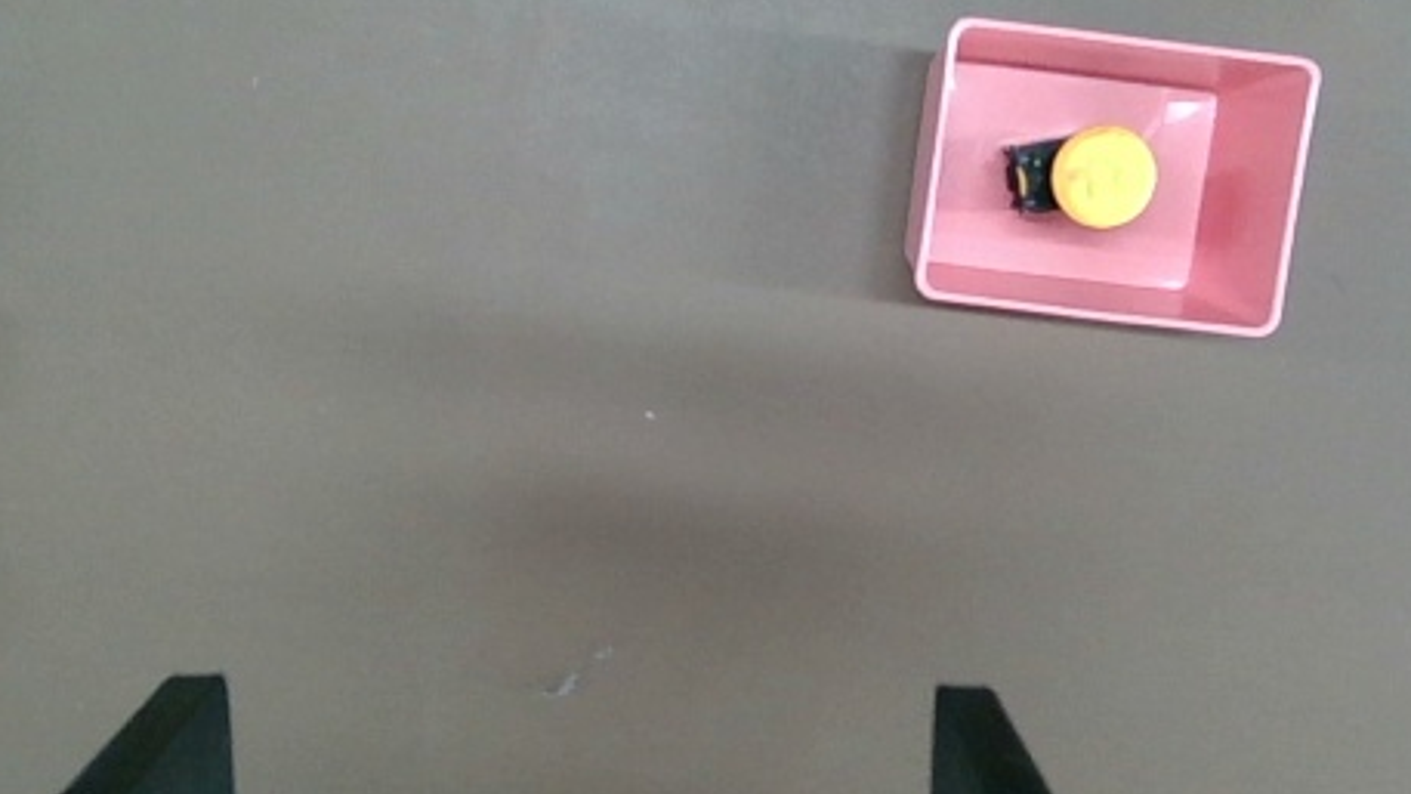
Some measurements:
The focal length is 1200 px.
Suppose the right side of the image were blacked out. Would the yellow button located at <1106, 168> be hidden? Yes
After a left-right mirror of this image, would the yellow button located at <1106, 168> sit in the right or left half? Left
